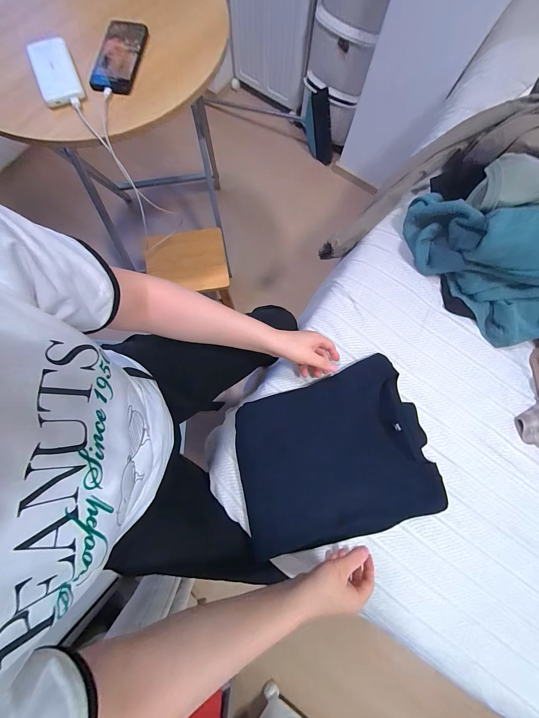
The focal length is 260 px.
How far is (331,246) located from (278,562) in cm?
69.3

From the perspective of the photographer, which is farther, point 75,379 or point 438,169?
point 438,169

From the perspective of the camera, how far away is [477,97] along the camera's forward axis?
0.761 meters

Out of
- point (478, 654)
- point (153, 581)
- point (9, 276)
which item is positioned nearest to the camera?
point (9, 276)

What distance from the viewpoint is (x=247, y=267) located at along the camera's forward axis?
1275 mm

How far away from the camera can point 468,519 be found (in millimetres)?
500

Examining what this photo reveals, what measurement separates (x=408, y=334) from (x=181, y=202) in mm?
1278

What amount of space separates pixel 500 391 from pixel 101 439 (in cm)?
71.2

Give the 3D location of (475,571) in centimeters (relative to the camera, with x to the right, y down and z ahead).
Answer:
(37.8, 39.0, 48.6)

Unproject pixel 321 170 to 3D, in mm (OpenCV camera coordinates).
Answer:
(279, -1020, 1434)

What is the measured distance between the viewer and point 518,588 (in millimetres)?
482

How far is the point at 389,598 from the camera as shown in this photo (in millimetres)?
469

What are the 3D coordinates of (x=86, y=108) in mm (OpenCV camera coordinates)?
(-350, -479, 505)

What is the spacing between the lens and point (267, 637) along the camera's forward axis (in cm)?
33.5

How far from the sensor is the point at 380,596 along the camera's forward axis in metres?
0.468

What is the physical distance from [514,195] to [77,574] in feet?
2.635

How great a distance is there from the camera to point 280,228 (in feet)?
4.048

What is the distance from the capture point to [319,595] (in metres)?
0.372

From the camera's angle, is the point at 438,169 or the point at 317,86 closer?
the point at 438,169

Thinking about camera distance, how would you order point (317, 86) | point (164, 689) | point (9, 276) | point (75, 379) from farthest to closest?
1. point (317, 86)
2. point (164, 689)
3. point (75, 379)
4. point (9, 276)

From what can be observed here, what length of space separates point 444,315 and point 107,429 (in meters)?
0.656

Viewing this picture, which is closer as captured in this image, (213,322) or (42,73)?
(213,322)

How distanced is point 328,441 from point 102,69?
829mm
